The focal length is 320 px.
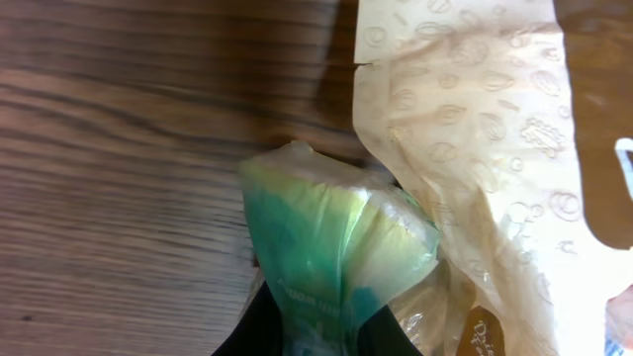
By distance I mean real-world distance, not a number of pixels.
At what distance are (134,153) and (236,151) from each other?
0.034 metres

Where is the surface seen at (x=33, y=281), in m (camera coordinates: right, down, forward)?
(-0.114, 0.041, 0.127)

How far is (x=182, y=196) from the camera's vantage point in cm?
11.3

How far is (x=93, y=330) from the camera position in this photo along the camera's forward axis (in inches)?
5.46

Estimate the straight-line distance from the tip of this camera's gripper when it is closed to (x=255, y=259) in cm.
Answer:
3.8

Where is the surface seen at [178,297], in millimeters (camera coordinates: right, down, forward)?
(-57, 49, 132)

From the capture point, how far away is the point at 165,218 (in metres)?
0.116

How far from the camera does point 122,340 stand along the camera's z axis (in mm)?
142

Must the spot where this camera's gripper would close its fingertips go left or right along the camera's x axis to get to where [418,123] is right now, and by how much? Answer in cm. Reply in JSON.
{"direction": "right", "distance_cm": 3.2}

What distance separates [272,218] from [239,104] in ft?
0.132

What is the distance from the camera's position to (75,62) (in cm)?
9.4

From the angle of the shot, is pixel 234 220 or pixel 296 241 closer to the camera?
pixel 296 241

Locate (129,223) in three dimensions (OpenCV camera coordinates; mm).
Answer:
(-69, 16, 117)

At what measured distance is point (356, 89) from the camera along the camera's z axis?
0.098 m

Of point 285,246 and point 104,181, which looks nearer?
point 285,246

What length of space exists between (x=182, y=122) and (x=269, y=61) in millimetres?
34

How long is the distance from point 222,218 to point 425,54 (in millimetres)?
87

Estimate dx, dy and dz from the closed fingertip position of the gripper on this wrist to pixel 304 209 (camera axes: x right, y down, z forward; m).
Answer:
(-0.002, -0.027, -0.018)

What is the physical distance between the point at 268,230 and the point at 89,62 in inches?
2.91

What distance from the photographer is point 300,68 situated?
97 millimetres

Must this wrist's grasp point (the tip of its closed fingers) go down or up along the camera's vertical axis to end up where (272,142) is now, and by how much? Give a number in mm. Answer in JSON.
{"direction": "up", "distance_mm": 46}

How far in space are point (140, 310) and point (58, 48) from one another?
10.2 centimetres

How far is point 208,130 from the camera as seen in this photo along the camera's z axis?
0.340 feet

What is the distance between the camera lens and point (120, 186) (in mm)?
111
